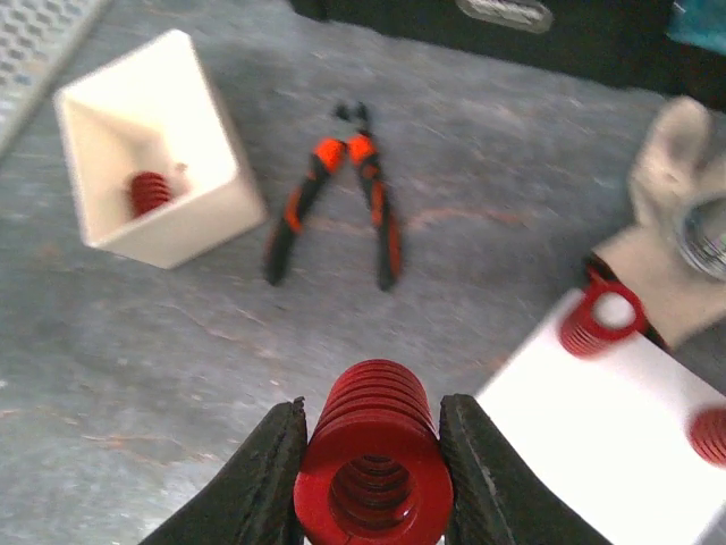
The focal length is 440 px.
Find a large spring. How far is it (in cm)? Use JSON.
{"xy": [374, 470], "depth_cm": 8.9}
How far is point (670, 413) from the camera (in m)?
0.232
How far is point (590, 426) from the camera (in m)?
0.239
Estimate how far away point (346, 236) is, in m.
0.320
